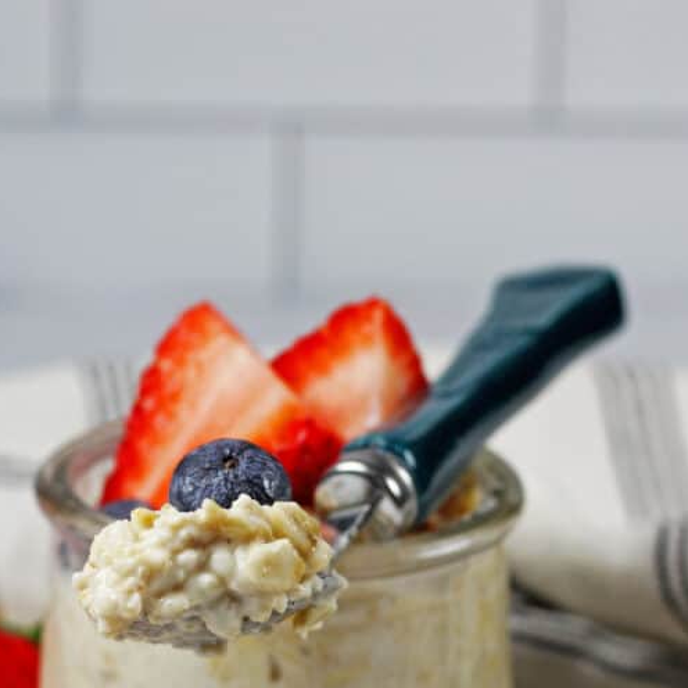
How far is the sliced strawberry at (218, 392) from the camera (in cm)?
58.1
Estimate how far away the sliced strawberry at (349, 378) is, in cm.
60.2
